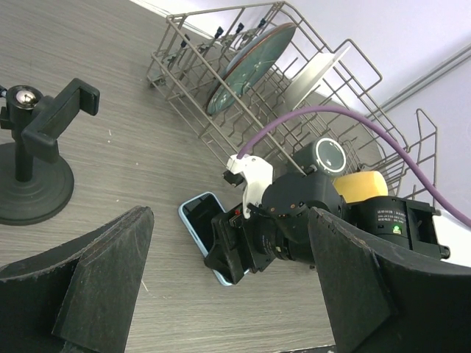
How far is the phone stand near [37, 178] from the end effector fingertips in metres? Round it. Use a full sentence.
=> The phone stand near [37, 178] sits 0.33 m from the gripper's fingertips.
